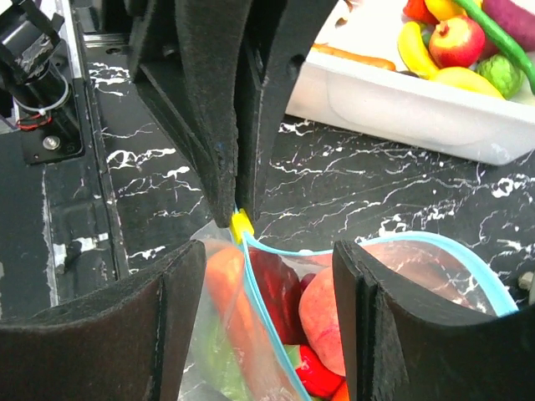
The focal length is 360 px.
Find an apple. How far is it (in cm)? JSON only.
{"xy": [457, 40], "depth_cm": 50.1}
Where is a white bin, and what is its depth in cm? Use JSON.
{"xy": [435, 113], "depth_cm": 42.7}
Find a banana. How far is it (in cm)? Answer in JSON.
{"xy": [412, 48], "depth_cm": 56.0}
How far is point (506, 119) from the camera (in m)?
0.411
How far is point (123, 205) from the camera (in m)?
0.445
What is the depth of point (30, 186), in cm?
43.8
